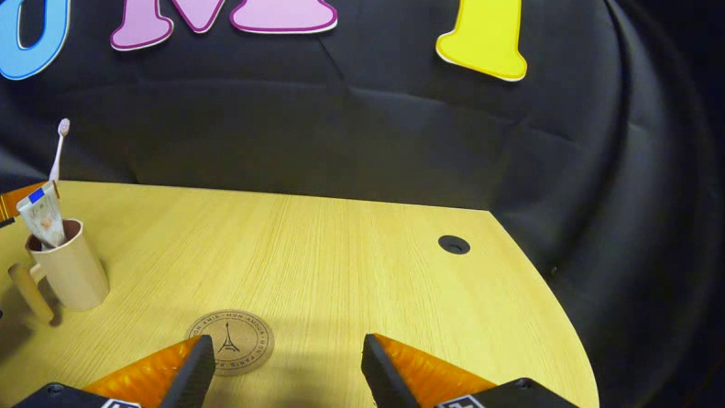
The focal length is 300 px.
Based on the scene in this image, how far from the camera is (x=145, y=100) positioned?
38.2cm

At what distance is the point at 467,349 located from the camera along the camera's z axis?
0.276 m

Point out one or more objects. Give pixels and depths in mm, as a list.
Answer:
- coaster [231, 341]: 244 mm
- cup [73, 270]: 188 mm
- desktop [337, 260]: 400 mm

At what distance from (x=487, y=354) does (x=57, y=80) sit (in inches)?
34.14

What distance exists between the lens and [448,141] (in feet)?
1.659

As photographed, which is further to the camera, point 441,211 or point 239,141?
point 441,211

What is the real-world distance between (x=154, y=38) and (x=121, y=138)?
25.1 centimetres

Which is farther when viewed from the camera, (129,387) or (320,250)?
(320,250)

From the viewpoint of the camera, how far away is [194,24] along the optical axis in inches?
12.27

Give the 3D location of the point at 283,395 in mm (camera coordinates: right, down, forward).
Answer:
(-56, 191, 202)

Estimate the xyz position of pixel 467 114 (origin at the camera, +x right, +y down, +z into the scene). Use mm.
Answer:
(192, -173, 473)

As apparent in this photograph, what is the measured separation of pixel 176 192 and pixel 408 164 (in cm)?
46.8

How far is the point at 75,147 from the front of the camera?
40.6cm

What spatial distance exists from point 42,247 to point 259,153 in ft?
1.287

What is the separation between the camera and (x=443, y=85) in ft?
1.441

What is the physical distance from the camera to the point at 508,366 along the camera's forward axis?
252 millimetres

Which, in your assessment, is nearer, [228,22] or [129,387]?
[129,387]

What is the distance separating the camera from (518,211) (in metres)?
0.593
